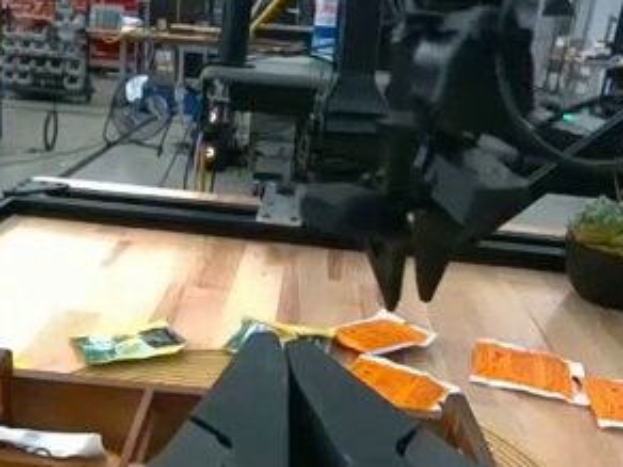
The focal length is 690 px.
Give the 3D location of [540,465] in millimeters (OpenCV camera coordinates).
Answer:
(151, 156, 478)

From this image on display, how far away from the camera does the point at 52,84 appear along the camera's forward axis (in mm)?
4181

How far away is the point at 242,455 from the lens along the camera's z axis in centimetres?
6.7

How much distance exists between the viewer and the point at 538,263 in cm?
86.1

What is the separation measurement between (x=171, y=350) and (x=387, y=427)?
499mm

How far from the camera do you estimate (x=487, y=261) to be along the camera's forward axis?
2.791 feet

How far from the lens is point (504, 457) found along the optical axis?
0.485 m

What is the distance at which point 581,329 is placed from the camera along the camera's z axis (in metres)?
0.692

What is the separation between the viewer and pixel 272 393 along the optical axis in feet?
0.273

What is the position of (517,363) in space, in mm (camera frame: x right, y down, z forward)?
(172, 111, 607)

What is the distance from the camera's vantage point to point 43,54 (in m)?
4.116

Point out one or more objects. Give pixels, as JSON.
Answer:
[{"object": "orange sachets", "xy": [393, 340]}]

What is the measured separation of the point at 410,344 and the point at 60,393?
34.7cm
